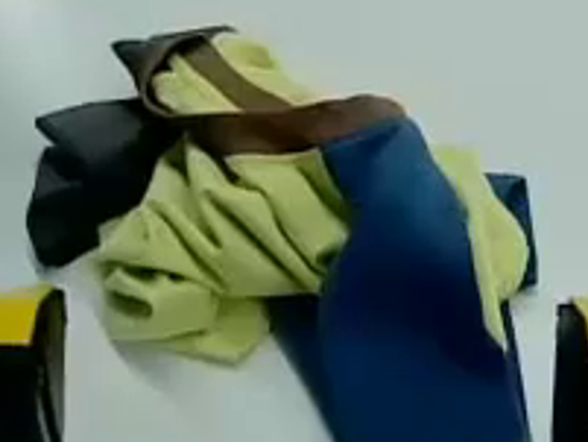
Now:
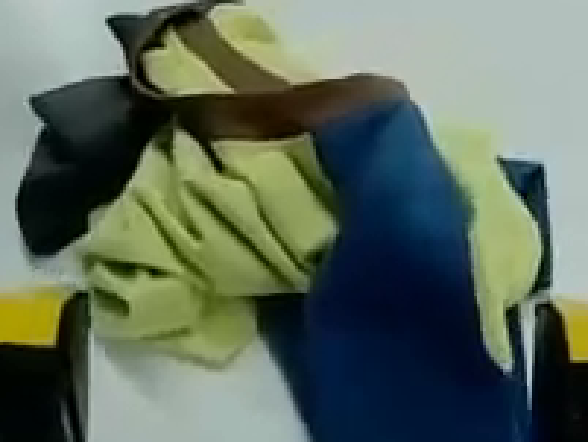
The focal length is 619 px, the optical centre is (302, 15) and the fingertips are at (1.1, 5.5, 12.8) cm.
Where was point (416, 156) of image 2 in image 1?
[418, 169]
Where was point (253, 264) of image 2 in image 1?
[268, 268]
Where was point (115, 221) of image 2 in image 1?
[132, 230]
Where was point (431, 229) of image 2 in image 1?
[434, 234]
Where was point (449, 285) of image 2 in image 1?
[452, 284]
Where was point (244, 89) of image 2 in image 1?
[251, 108]
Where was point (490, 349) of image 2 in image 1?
[495, 341]
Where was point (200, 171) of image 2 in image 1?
[216, 183]
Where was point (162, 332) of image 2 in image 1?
[182, 333]
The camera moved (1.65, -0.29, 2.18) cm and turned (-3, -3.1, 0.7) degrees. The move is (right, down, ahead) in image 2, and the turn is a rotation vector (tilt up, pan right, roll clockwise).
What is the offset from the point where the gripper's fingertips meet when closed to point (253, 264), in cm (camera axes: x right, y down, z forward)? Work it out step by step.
Match in image 1: (268, 268)
Lens distortion: large, but it has little effect on this depth
Without the rotation = (268, 268) rotated by (3, 3.1, -0.7) degrees = (305, 231)
Parallax in x = 305 - 253 = 52 px
Pixels from centre = 305 - 302 = 3 px
Depth = (focal length · move right - pixels from centre · move ahead) / parallax = (619 · 1.65 - 3 · 2.18) / 52 = (1021.35 - 6.54) / 52 = 1014.81 / 52 = 19.5 cm
Right of the camera ≈ -1.6 cm
Down from the camera ≈ 8.3 cm
Offset = (right, down, depth) - fingertips = (-1.6, 8.3, 19.5) - (1.1, 5.5, 12.8) = (-2.7, 2.8, 6.7) cm
Between the fingers? no
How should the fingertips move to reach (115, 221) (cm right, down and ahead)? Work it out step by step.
Match in image 1: (132, 230)
Lens distortion: large, but it has little effect on this depth
Without the rotation = (132, 230) rotated by (3, 3.1, -0.7) degrees = (172, 194)
Parallax in x = 172 - 115 = 57 px
Pixels from centre = 172 - 302 = -130 px
Depth = (focal length · move right - pixels from centre · move ahead) / parallax = (619 · 1.65 - (-130) · 2.18) / 57 = (1021.35 - (-283.4)) / 57 = 1304.75 / 57 = 22.9 cm
Right of the camera ≈ -7.4 cm
Down from the camera ≈ 8.2 cm
Offset = (right, down, depth) - fingertips = (-7.4, 8.2, 22.9) - (1.1, 5.5, 12.8) = (-8.5, 2.7, 10.1) cm
Between the fingers? no
